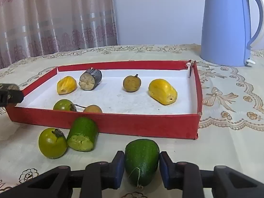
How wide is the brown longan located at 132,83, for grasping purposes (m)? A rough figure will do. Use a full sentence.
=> The brown longan located at 132,83 measures 0.03 meters across.
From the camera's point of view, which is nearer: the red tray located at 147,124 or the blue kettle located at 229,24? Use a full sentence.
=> Looking at the red tray located at 147,124 and the blue kettle located at 229,24, what sits nearer the lens is the red tray.
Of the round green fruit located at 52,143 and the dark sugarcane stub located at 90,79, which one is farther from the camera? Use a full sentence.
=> Of the pair the dark sugarcane stub located at 90,79 and the round green fruit located at 52,143, the one farther out is the dark sugarcane stub.
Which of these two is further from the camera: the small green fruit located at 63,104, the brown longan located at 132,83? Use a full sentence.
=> Of the two, the small green fruit located at 63,104 and the brown longan located at 132,83, the farther is the brown longan.
